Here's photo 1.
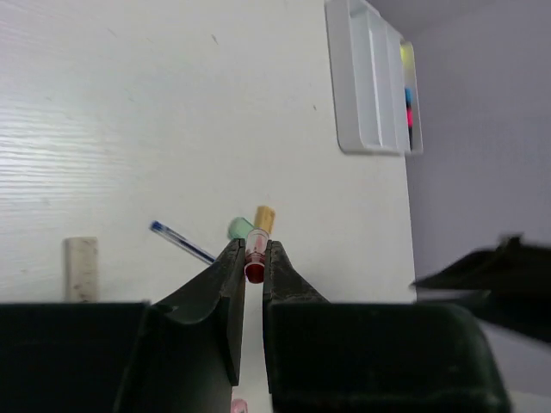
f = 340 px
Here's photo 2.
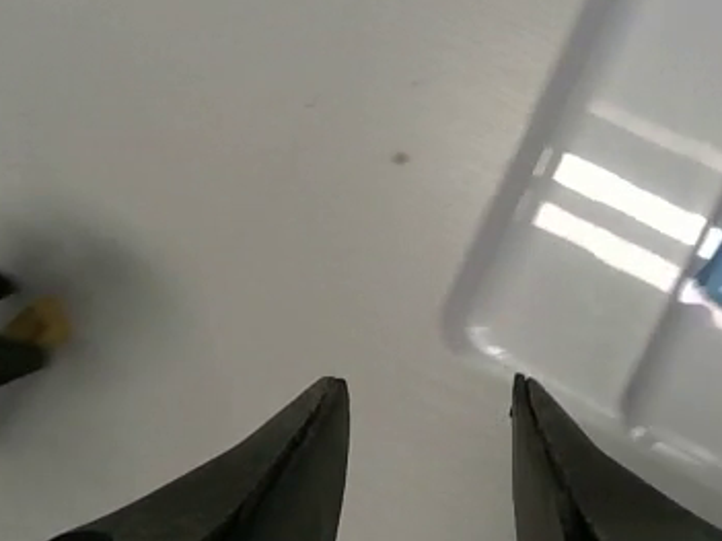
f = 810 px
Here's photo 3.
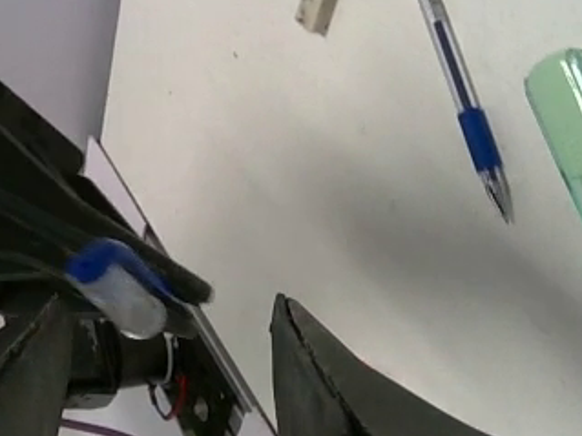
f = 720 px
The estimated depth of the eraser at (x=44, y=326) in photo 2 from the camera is 45 centimeters.
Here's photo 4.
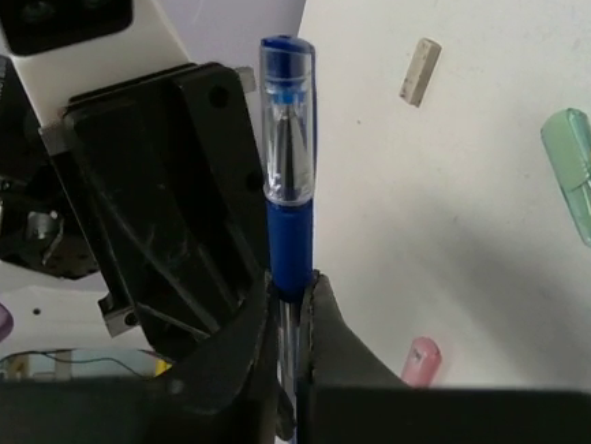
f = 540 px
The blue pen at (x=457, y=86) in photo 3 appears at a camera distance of 34 centimeters.
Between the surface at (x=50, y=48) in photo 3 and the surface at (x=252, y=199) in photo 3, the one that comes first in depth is the surface at (x=252, y=199) in photo 3.
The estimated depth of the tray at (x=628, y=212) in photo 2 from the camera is 34 centimeters.
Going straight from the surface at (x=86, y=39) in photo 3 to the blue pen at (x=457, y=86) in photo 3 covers 53 centimeters.
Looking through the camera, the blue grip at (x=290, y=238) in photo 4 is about 12 centimeters away.
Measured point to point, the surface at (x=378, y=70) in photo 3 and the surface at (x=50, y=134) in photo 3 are 22 centimeters apart.
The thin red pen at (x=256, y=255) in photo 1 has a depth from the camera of 13 centimeters.
